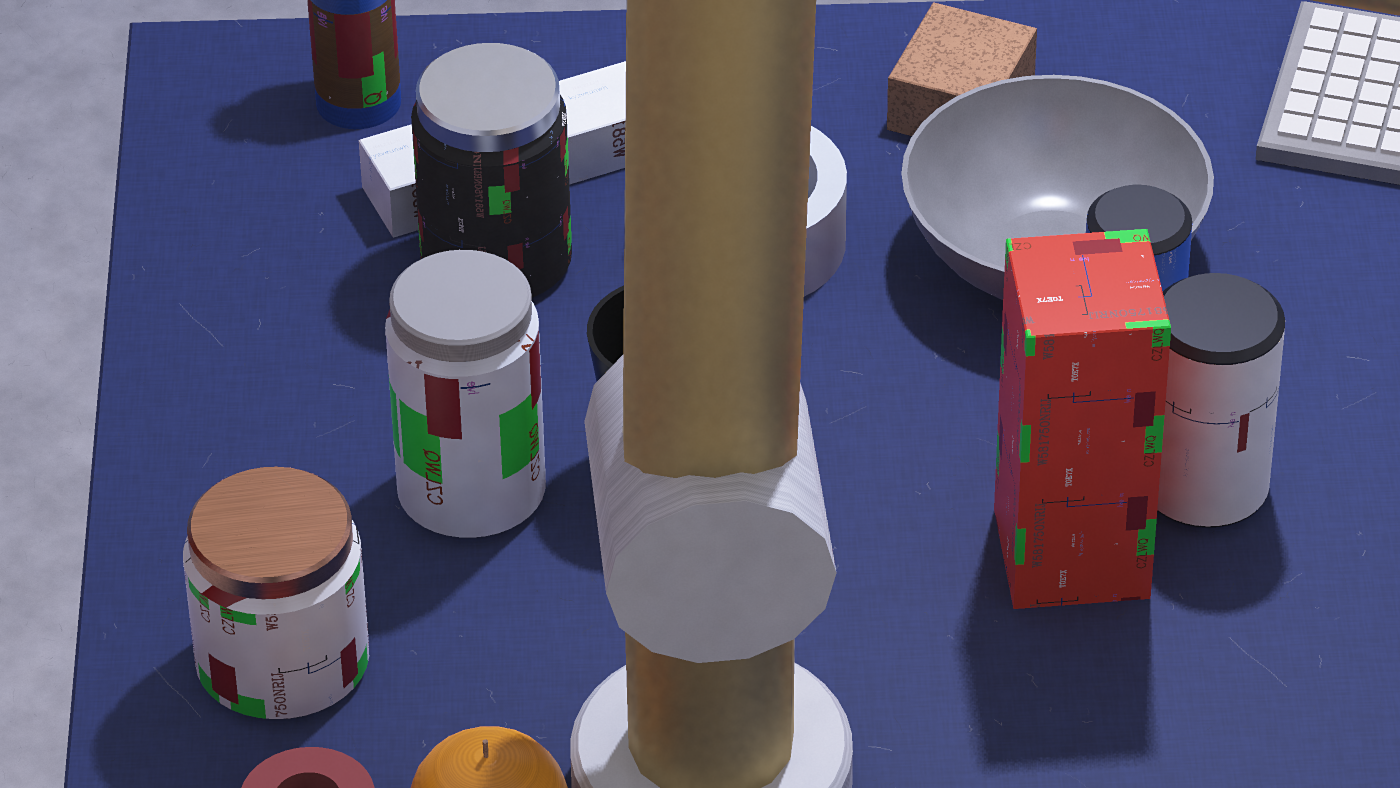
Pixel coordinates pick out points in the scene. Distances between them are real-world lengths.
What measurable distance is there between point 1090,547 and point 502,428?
0.297m

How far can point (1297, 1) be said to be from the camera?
9.214 ft

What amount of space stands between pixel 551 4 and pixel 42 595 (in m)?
0.801

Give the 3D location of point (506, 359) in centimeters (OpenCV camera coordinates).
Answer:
(-9.5, -1.7, 242.3)

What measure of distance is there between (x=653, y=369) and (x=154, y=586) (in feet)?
1.421

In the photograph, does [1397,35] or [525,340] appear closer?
[525,340]

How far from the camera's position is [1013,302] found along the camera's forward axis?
2374 mm

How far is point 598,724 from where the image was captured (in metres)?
2.361

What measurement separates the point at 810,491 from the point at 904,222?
19.46 inches

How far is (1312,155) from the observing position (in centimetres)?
269.3

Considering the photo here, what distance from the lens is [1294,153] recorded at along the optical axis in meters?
2.695

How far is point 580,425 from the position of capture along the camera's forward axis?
2.562 metres

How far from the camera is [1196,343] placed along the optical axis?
2.423 m

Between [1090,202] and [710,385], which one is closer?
[710,385]

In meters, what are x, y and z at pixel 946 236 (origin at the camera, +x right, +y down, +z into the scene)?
(0.132, -0.084, 2.639)

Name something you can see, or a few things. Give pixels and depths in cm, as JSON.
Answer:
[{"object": "bowl", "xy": [1040, 165], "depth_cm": 268.2}, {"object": "box", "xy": [1080, 417], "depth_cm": 237.4}]

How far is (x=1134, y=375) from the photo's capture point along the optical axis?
2358 millimetres

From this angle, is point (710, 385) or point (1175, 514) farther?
point (1175, 514)
